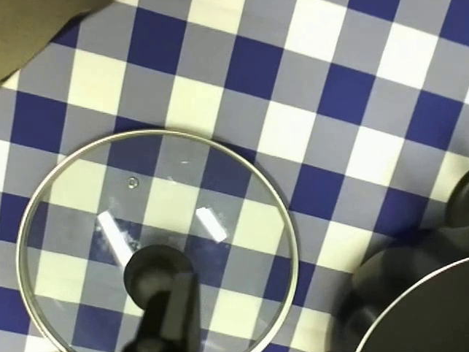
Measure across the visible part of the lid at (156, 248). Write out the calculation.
Physical size ≈ 24.5 cm
Edge pixels: (17, 242), (296, 256)
Apparent size = √((296 − 17)² + (256 − 242)²) = 279 px
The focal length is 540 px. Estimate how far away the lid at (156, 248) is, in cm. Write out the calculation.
Depth = focal length × physical size / apparent size = 540 × 24.5 / 279 = 47.4 cm
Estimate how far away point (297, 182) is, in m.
0.47
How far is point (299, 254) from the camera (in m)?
0.49
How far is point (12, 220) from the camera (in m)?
0.46
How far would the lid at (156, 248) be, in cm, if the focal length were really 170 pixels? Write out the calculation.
Depth = focal length × physical size / apparent size = 170 × 24.5 / 279 = 14.9 cm
